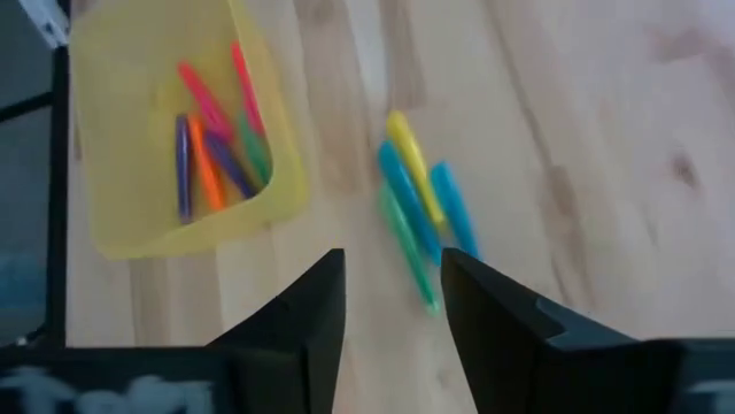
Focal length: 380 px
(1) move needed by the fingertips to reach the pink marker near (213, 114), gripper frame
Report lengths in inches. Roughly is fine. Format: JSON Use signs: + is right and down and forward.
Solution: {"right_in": -5, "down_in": -1, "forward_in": 8}
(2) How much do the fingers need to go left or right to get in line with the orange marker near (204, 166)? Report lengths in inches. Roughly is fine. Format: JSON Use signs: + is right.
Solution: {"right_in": -5}
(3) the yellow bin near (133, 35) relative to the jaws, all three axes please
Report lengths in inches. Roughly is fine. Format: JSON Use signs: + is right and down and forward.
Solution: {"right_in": -7, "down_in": -3, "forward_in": 8}
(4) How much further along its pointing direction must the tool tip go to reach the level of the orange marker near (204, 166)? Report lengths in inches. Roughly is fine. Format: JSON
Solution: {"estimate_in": 7}
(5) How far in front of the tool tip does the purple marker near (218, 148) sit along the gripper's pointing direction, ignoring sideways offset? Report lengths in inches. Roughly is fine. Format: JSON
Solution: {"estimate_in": 7}
